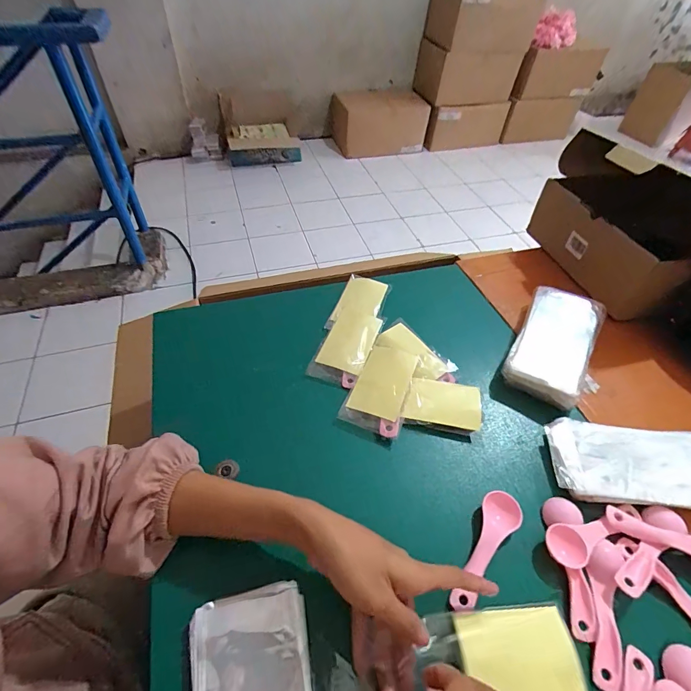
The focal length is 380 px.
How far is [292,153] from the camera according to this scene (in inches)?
96.34

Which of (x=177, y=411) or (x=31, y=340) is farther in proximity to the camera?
(x=31, y=340)

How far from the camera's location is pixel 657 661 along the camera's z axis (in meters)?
0.30

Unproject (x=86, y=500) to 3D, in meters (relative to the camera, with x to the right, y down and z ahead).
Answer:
(-0.202, 0.121, 0.293)

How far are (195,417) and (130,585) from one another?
0.23 meters

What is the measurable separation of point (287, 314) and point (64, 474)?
305 millimetres

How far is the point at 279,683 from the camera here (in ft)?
0.88

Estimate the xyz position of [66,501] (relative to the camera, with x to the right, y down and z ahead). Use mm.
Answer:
(-213, 120, 288)

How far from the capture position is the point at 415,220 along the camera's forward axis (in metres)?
2.25

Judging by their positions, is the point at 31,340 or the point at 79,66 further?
the point at 31,340

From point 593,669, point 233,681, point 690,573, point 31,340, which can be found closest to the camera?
point 233,681

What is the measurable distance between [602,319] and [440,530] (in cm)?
35.9

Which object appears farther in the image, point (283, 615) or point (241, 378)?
point (241, 378)

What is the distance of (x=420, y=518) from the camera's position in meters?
0.39

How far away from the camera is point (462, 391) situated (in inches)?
17.82

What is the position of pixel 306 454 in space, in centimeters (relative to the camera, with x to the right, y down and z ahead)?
(-4.3, 12.0, 41.2)

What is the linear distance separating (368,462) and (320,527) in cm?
13.9

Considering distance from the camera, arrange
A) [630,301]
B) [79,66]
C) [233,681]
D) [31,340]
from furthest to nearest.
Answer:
[31,340] > [79,66] > [630,301] > [233,681]

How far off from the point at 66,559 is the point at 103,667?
160mm

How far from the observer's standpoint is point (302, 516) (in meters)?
0.28

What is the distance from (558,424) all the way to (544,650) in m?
0.21

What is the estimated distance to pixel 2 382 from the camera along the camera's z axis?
138.8cm

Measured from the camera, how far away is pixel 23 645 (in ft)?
1.14
